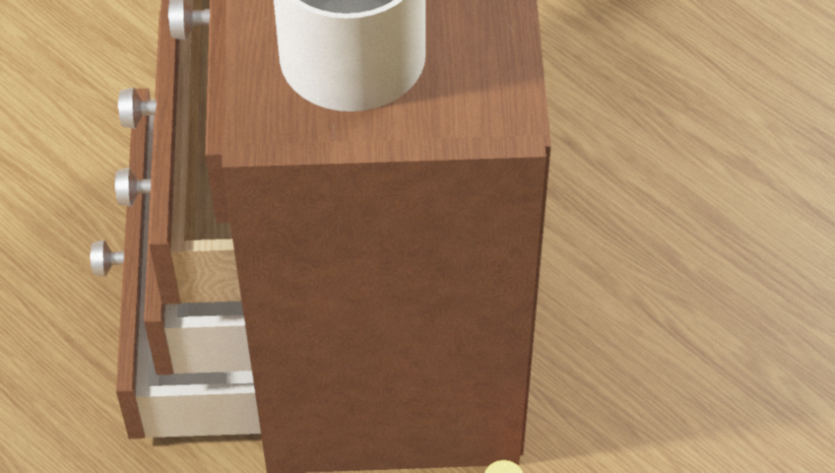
Does the spot at x=622, y=100 appear deeper in the image than the spot at x=326, y=197? (Y/N)
Y

Camera distance of the spot at x=755, y=380? Round it. Reply in plain English.
The z-distance from the camera to the spot at x=755, y=380 is 1.4 metres.

Which of the spot at x=256, y=380 and the spot at x=678, y=125 is at the front, depth-wise? Reply in plain English.
Of the spot at x=678, y=125 and the spot at x=256, y=380, the one nearer the lens is the spot at x=256, y=380.

